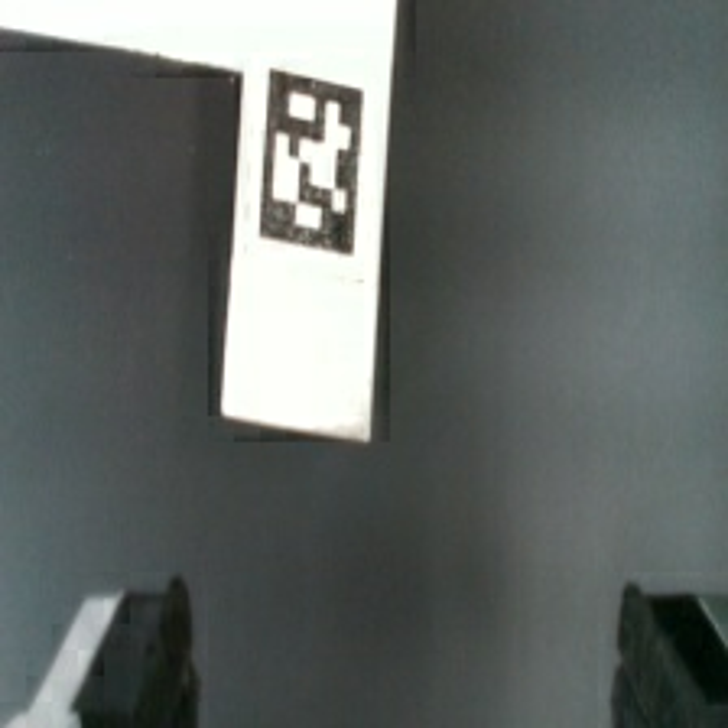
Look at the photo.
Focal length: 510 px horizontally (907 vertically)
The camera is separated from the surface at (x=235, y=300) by 4 inches.
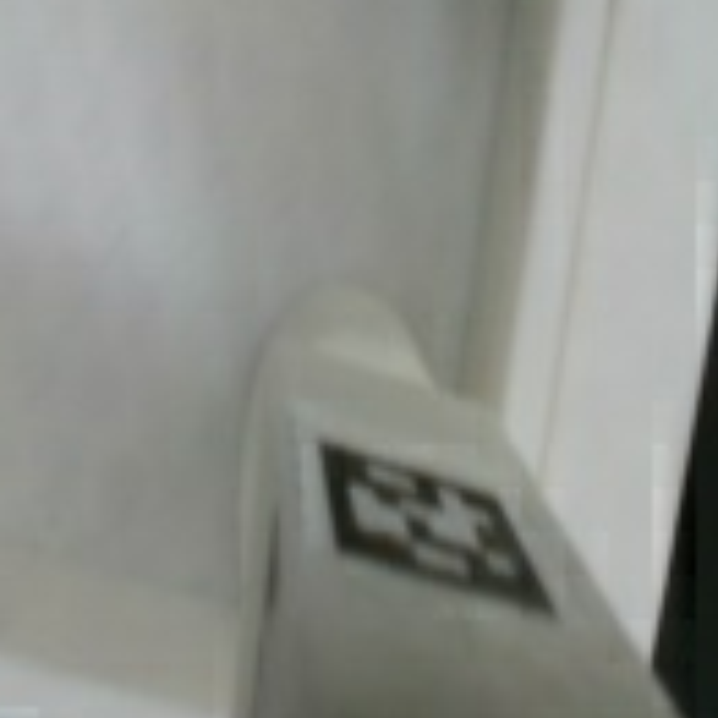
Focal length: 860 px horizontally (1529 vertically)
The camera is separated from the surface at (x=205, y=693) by 5 inches.
